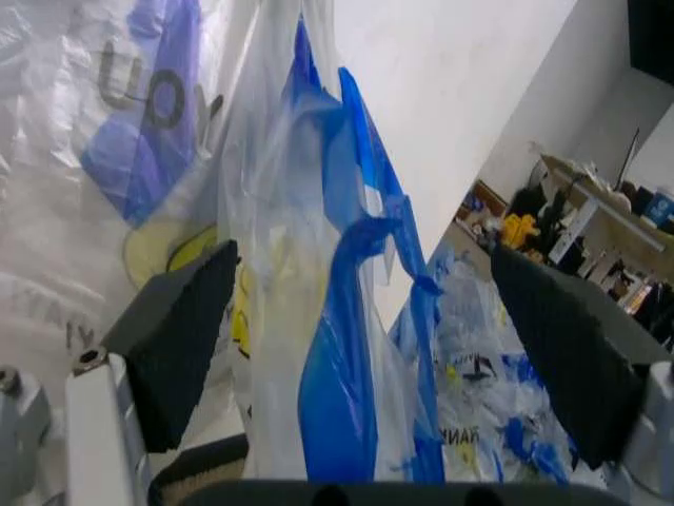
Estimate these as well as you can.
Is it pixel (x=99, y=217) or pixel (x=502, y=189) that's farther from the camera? pixel (x=502, y=189)
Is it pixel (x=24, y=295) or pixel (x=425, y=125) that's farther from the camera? pixel (x=425, y=125)
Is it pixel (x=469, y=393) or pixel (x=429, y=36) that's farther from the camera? pixel (x=469, y=393)
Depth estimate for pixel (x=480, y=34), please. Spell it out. forty-six centimetres
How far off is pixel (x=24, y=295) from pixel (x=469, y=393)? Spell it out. eighty-five centimetres
